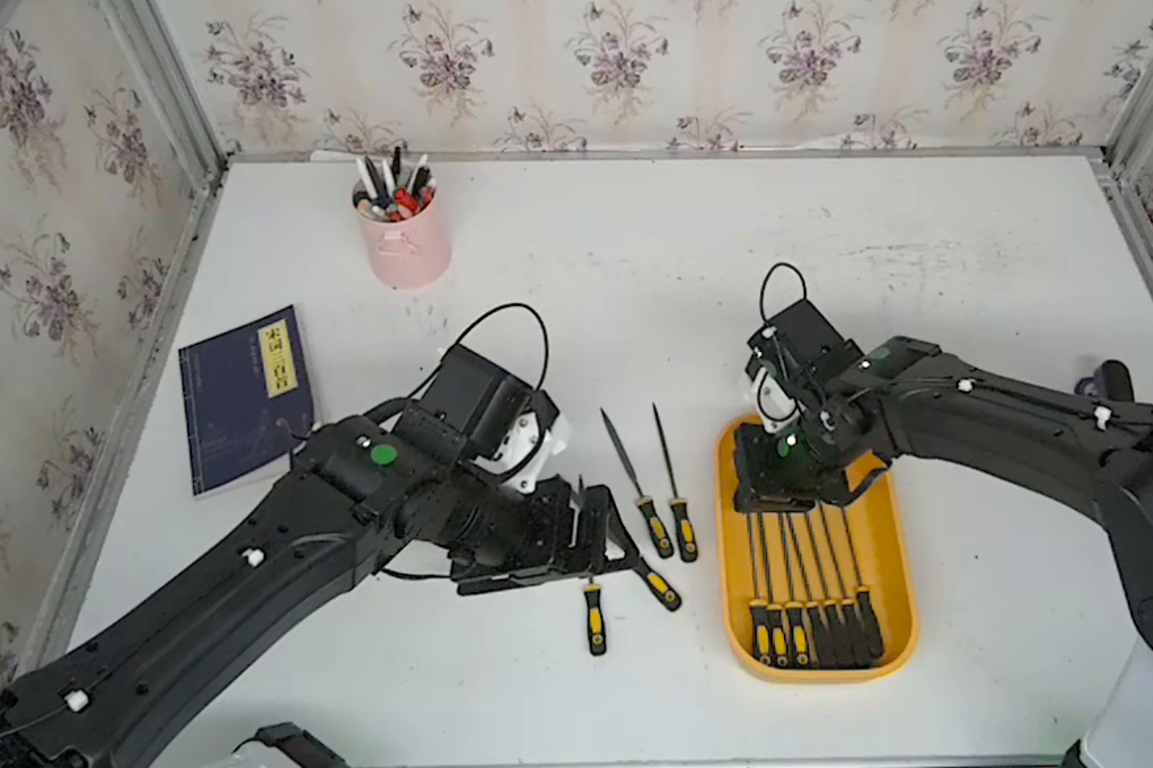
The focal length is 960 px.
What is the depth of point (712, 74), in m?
1.184
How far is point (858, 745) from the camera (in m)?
0.794
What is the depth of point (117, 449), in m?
1.024
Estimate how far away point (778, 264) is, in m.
0.801
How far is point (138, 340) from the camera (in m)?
1.103
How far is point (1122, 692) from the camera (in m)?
0.593
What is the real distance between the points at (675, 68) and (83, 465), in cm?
78.7
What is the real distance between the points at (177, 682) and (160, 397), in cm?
63.4
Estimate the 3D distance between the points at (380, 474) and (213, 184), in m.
0.815
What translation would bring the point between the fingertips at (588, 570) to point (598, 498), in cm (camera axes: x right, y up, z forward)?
1.0, 7.5, -6.6
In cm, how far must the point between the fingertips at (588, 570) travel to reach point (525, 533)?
10.5
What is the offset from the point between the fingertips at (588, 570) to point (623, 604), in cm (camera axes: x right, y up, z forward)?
2.6, -6.6, 10.3
